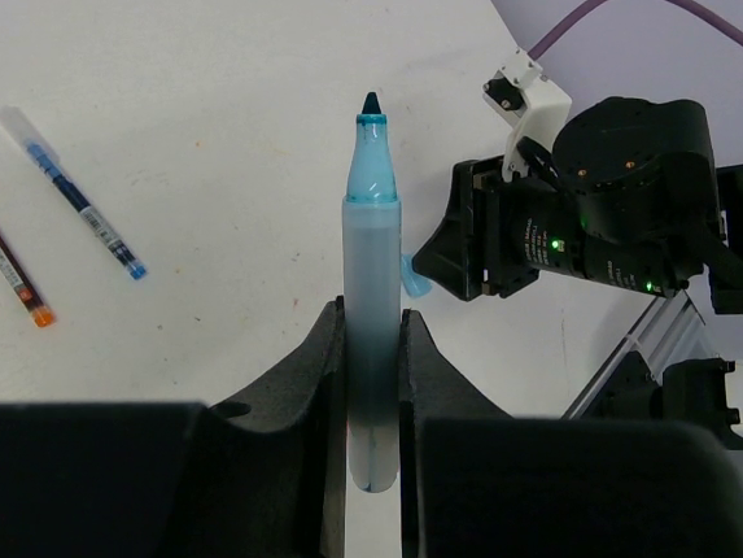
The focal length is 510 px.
Operator: which is nearer, the light blue marker at <370, 203> or the dark blue pen
Robot: the light blue marker
Operator: What's the minimum gripper opening that fits around the light blue marker at <370, 203>?
Robot: 14 millimeters
Operator: What is the true length of the light blue marker at <370, 203>, not its size in pixels?
Robot: 104 millimeters
Operator: Let me check the distance from the dark blue pen at <12, 118> to the light blue marker at <370, 203>.
Robot: 351 millimeters
